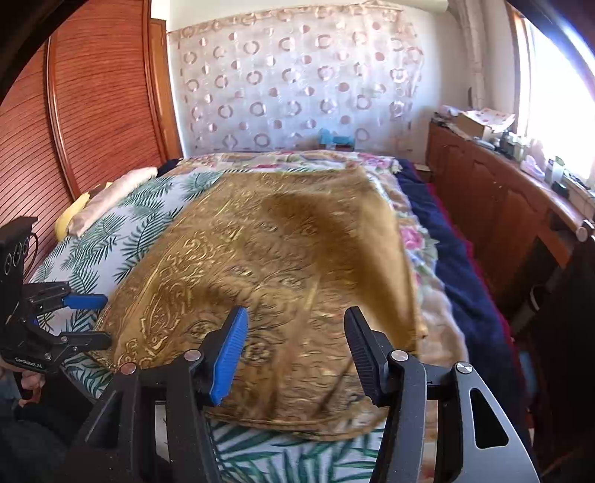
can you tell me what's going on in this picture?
a robot's gripper is facing a bed with a shiny gold patterned cloth spread over leafy and floral bedding, in a room with wooden furniture and a bright window.
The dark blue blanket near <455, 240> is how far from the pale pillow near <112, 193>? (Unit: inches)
38.1 inches
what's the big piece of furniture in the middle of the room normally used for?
it's a bed, so it's normally used for sleeping or resting on.
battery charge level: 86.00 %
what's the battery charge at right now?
86.00 %
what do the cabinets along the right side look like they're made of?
they look like they're made of reddish-brown wood.
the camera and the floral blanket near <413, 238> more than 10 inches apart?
yes
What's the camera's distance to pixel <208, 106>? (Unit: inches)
67.5 inches
